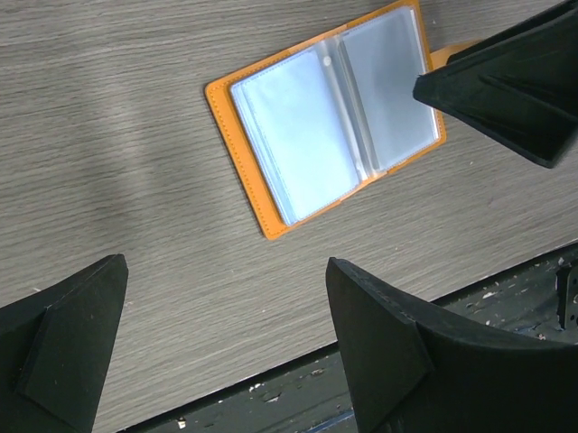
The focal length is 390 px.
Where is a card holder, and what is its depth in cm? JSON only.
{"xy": [323, 121], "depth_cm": 24.4}
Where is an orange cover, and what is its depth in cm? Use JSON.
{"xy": [275, 229], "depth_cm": 25.4}
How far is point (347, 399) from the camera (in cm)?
31.1
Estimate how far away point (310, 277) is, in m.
0.28
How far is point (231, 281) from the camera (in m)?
0.25
